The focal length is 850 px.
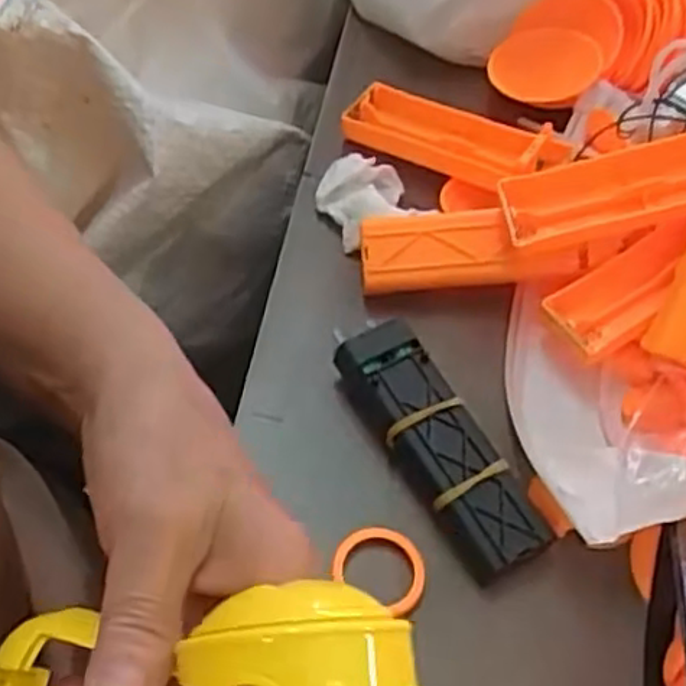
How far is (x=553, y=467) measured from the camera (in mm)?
334

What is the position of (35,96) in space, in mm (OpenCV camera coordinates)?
(-133, -105, 363)

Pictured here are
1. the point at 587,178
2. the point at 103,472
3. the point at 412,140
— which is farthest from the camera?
the point at 412,140

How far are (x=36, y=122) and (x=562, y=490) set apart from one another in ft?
0.879

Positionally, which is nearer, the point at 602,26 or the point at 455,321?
the point at 455,321

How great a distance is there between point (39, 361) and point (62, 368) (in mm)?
11

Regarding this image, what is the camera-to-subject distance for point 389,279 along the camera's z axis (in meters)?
0.383

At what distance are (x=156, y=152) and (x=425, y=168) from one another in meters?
0.134

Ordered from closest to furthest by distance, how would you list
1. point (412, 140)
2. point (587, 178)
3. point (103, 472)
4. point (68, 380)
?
point (103, 472), point (68, 380), point (587, 178), point (412, 140)

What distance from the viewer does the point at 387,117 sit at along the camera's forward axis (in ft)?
1.453

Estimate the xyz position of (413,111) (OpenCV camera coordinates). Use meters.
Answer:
(0.034, -0.115, 0.440)

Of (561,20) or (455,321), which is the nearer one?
(455,321)

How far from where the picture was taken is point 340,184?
16.18 inches

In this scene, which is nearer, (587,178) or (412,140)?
(587,178)

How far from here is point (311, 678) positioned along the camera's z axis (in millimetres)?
174

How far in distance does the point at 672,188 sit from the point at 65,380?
0.260 m

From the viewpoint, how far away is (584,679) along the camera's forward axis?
0.321 meters

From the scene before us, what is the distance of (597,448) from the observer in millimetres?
337

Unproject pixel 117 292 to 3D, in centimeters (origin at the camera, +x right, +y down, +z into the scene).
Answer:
(-7.3, -1.6, 26.8)

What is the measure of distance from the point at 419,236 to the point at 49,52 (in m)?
0.174

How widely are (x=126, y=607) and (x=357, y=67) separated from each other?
0.382 meters

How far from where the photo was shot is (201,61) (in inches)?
17.39

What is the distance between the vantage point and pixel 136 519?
0.207m
